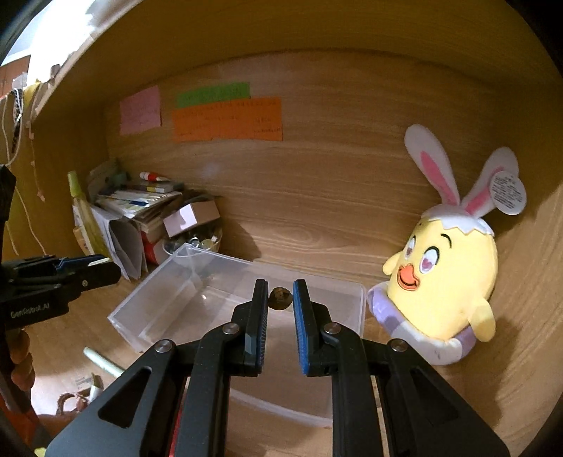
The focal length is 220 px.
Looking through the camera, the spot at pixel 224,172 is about 0.35 meters away.
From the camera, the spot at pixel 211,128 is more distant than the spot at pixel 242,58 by 0.08 meters.
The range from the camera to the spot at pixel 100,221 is 0.28 meters.
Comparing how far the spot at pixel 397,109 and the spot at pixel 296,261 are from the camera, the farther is the spot at pixel 296,261.
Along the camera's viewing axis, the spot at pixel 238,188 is 0.35 meters out.
